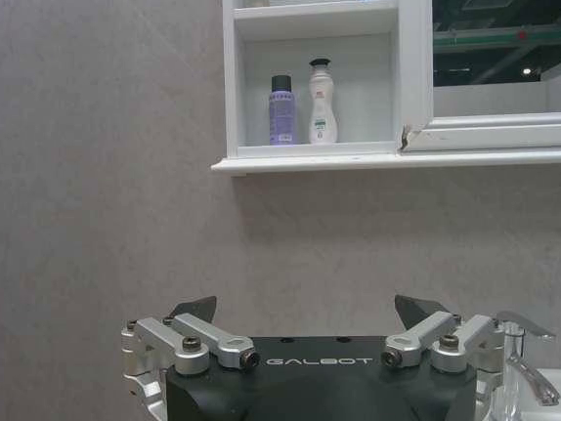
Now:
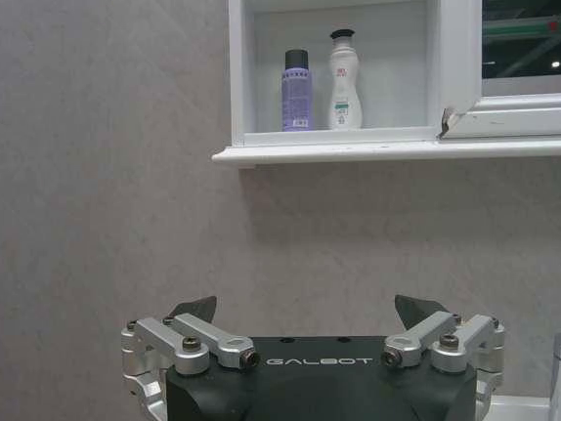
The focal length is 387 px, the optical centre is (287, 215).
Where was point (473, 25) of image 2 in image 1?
[425, 58]
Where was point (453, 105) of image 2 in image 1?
[411, 123]
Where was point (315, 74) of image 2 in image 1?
[297, 95]
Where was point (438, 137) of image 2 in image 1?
[399, 150]
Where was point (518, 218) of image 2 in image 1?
[469, 217]
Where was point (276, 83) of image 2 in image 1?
[263, 102]
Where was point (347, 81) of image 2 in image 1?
[324, 102]
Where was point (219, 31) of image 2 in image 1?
[213, 57]
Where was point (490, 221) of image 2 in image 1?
[446, 220]
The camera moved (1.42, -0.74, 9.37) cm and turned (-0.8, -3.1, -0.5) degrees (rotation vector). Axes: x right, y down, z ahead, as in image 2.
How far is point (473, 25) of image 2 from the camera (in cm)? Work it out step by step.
Match in image 1: (425, 58)
Lens distortion: small
Without the rotation = (425, 58) rotated by (0.8, 3.1, 0.5) degrees = (451, 50)
Parallax in y = 50 − 25 = 25 px
Pixels from centre = 50 − 215 = -165 px
Depth = (focal length × move down − pixels from centre × move ahead) ÷ parallax = (387 × (-0.74) − (-165) × 9.37) ÷ 25 = (-286.38 − (-1546.05)) ÷ 25 = 1259.67 ÷ 25 = 50.4 cm
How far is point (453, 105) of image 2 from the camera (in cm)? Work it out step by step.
Match in image 1: (411, 123)
Lens distortion: small
Without the rotation = (411, 123) rotated by (0.8, 3.1, 0.5) degrees = (436, 117)
Parallax in x = 436 − 453 = -17 px
Pixels from centre = 436 − 287 = 149 px
Depth = (focal length × move right − pixels from centre × move ahead) ÷ parallax = (387 × 1.42 − 149 × 9.37) ÷ (-17) = (549.54 − 1396.13) ÷ (-17) = -846.59 ÷ (-17) = 49.8 cm
